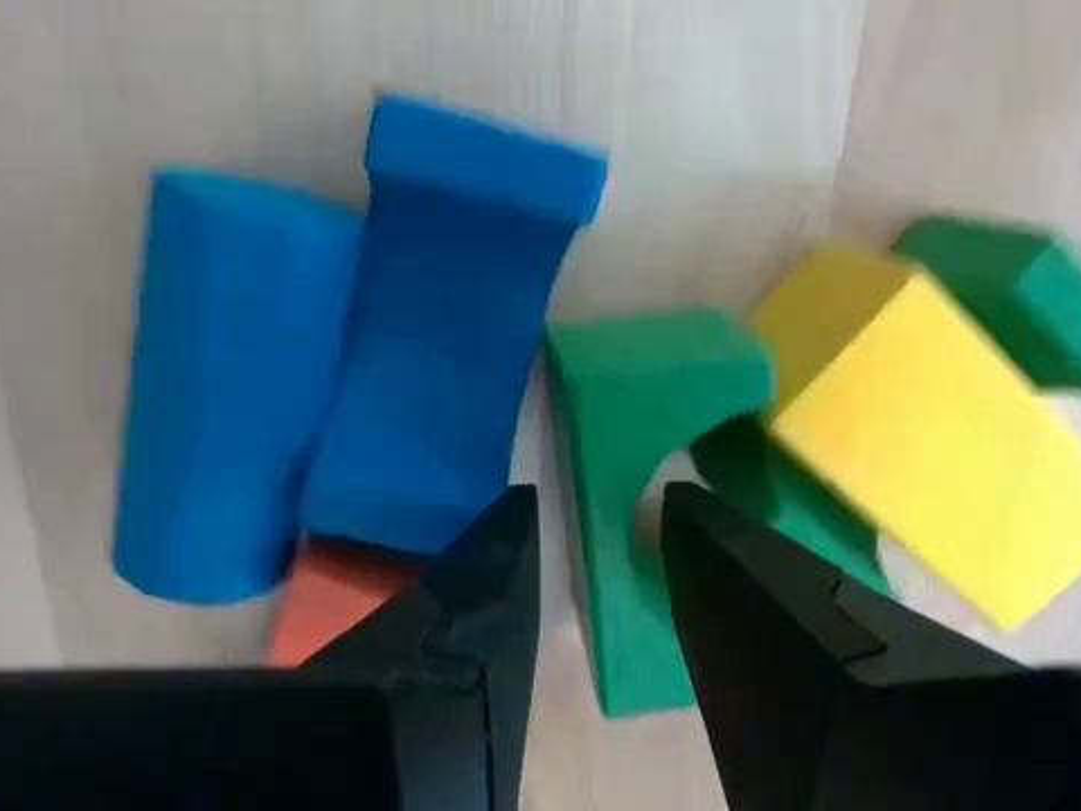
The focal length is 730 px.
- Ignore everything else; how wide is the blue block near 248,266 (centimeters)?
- 2.7 centimeters
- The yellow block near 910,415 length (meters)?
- 0.066 meters
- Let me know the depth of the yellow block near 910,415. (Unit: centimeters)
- 10.4 centimeters
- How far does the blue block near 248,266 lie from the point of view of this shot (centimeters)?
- 9.5 centimeters
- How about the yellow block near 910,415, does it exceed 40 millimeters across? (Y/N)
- N
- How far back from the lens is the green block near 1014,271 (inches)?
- 3.9 inches
